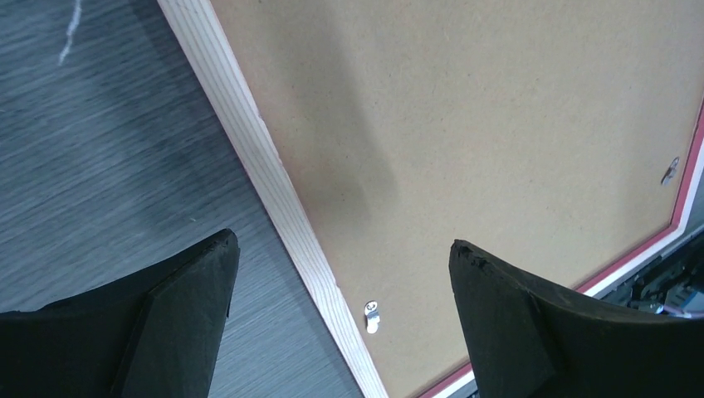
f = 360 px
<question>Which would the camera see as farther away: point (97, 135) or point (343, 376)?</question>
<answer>Point (343, 376).</answer>
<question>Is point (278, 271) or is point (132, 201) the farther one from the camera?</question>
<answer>Point (278, 271).</answer>
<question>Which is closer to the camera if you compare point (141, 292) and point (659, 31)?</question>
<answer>Point (141, 292).</answer>
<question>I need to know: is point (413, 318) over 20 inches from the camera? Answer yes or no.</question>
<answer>No.</answer>
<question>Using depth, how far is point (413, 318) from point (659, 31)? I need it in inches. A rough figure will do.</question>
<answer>About 9 inches.</answer>
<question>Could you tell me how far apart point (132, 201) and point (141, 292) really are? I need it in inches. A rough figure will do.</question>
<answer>About 3 inches.</answer>
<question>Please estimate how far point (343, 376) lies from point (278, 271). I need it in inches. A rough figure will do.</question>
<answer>About 4 inches.</answer>
